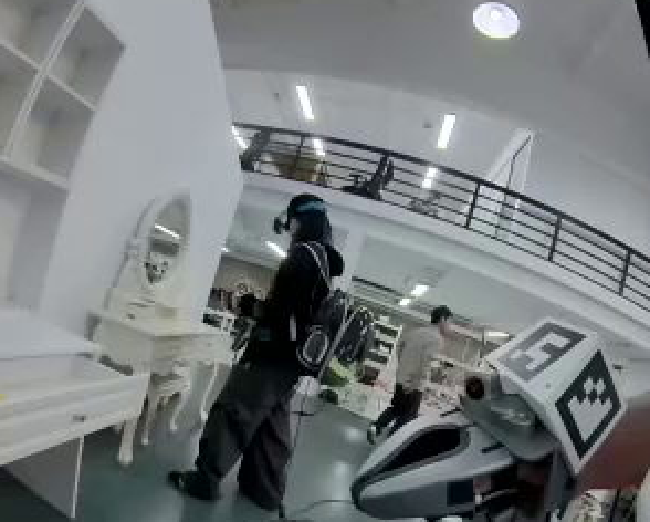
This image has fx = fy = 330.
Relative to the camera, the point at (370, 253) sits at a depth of 482.4 centimetres.
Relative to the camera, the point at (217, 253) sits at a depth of 271.9 centimetres.
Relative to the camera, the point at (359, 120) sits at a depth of 606.0 centimetres.
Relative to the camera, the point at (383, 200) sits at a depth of 435.5 centimetres.
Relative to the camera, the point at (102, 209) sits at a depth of 144.8 centimetres.
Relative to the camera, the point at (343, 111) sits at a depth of 603.7 centimetres.
